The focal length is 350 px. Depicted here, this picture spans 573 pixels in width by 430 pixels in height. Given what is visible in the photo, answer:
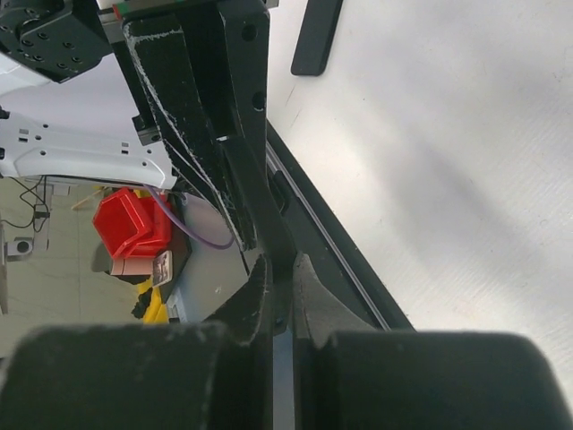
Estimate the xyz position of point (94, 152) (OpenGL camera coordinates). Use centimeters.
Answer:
(-23.6, 8.2, -42.3)

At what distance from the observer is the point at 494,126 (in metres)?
0.28

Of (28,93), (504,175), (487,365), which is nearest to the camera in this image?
(487,365)

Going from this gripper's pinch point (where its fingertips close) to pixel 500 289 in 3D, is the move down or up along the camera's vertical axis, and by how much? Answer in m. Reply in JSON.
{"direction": "down", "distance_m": 0.037}

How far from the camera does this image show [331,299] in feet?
0.31

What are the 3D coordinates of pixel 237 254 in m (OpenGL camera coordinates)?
(-0.089, -0.063, -0.625)

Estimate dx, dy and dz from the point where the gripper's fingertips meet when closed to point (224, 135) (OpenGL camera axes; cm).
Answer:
(-3.1, 6.1, -3.0)

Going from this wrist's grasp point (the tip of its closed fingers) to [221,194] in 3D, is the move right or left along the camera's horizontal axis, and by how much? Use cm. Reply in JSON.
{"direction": "left", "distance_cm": 3.3}

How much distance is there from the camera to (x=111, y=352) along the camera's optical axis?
0.106 feet

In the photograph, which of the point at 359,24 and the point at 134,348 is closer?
the point at 134,348

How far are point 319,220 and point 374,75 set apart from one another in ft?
0.61

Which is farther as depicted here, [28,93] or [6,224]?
[6,224]

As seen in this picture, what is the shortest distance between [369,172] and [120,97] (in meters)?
0.57

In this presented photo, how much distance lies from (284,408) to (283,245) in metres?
0.43

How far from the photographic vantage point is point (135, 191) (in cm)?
85.5

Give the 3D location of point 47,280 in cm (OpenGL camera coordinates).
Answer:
(-181.4, -46.2, -260.8)

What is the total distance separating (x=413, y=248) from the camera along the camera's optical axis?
1.107ft

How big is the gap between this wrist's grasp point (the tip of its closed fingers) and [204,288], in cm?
62.5

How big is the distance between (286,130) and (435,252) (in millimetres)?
305

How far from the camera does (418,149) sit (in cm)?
34.0

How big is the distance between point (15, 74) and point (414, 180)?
0.34 metres

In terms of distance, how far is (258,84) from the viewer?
0.17 meters

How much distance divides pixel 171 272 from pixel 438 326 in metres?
0.67

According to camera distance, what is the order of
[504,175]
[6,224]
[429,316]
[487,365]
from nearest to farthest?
[487,365], [504,175], [429,316], [6,224]

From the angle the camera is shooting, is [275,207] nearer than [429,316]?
Yes

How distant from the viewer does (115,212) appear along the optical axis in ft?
2.81

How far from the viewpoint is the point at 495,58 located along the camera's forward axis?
28.6 centimetres
